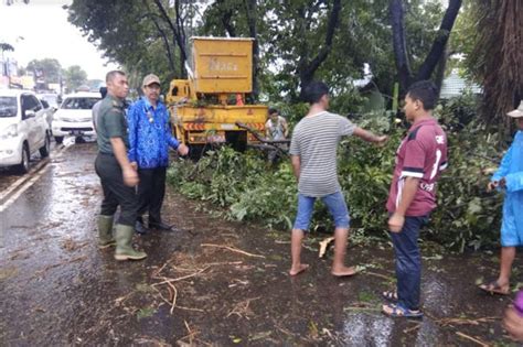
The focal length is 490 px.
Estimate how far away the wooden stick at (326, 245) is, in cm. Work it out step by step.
Edges: (332, 236), (319, 257)
Actual size ≈ 28.4 cm
Size in pixels = √((332 - 319)² + (257 - 236)²) = 25 px
Distance = focal length × actual size / size in pixels = 490 × 28.4 / 25 = 556.6 cm
